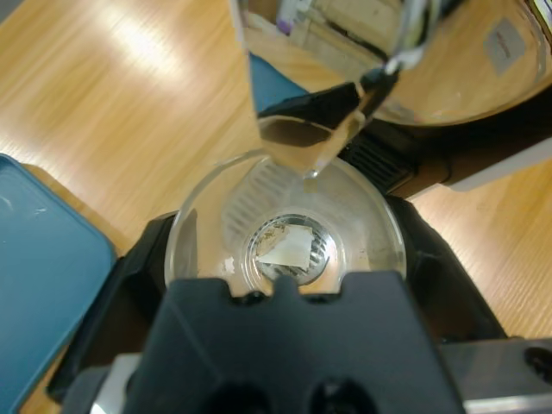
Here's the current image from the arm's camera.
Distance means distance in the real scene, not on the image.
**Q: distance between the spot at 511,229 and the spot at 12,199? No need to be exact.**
Looks like 41 cm.

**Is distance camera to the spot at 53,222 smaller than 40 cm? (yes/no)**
yes

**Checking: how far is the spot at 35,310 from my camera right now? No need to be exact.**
It's about 20 cm away.

